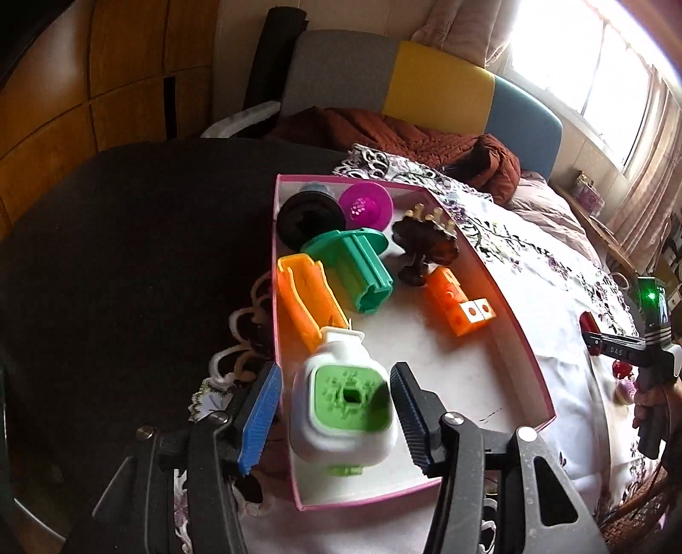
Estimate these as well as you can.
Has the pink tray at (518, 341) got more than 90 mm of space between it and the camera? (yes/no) Yes
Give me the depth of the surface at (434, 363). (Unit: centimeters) Around 18.1 cm
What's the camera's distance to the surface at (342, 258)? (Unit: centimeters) Around 19.4 cm
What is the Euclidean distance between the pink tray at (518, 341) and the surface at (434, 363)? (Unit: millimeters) Around 80 mm
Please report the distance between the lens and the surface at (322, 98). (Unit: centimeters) Around 74.8 cm
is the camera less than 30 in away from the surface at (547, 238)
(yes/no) Yes
